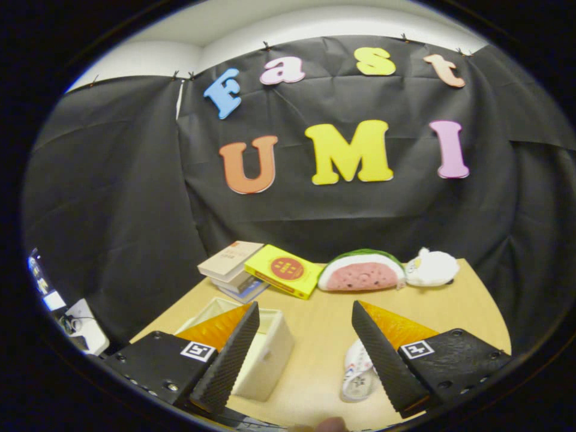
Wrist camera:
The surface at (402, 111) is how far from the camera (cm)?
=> 60.9 centimeters, roughly.
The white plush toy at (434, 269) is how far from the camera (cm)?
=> 46.4 centimeters, roughly.
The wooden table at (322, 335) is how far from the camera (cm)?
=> 41.4 centimeters, roughly.
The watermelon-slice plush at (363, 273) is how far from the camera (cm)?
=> 55.9 centimeters, roughly.
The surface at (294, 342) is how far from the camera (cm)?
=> 39.8 centimeters, roughly.
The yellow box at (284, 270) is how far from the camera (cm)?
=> 66.0 centimeters, roughly.
